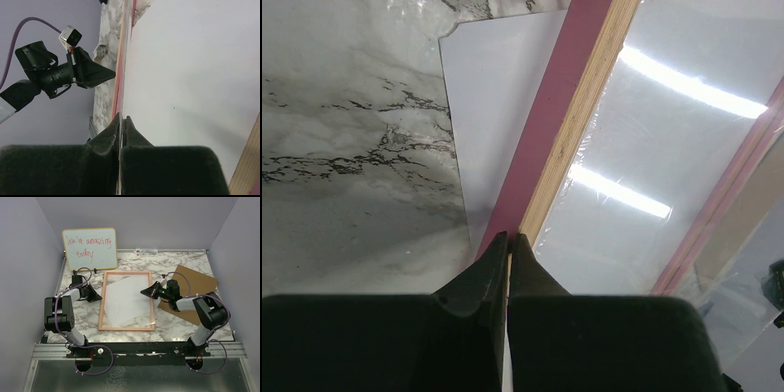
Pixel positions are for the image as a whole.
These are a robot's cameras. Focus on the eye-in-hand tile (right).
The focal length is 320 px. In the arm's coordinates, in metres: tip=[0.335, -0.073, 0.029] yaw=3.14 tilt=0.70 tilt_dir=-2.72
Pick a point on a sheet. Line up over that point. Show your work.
Sheet: pixel (495, 106)
Going straight down, the gripper lands at: (495, 225)
Offset right in the image: about 0.006 m
Offset up in the image: about 0.057 m
Image right, in the arm's axes = (cos(yaw), sin(yaw)) = (cos(3.14), sin(3.14)) = (-1.000, 0.002)
Image up, in the arm's axes = (-sin(yaw), cos(yaw)) = (-0.002, -1.000)
Move = offset right * image right + offset up * image up = 0.006 * (-1.000, 0.002) + 0.057 * (-0.002, -1.000) = (-0.006, -0.057) m
Goal = tip + move = (0.335, -0.073) + (-0.006, -0.057) = (0.329, -0.130) m
Length of the move = sqrt((-0.006)^2 + (-0.057)^2) = 0.057 m
Lined up to begin with (within 0.02 m)? 0.057 >= 0.02, so no
